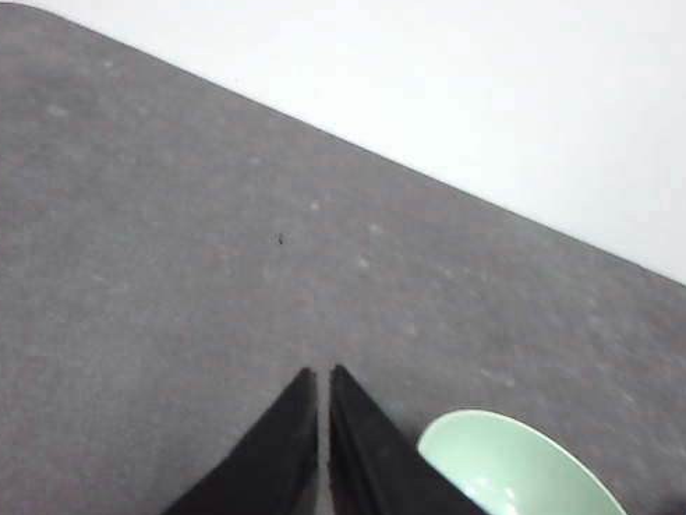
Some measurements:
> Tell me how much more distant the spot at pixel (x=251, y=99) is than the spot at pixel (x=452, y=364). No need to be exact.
0.24 metres
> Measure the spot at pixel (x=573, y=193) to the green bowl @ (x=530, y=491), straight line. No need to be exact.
0.53 metres
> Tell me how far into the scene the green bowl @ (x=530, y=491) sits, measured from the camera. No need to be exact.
0.37 metres
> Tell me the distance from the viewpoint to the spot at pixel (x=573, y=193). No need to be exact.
0.82 metres
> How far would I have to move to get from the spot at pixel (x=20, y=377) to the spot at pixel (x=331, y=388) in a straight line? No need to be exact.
0.25 metres
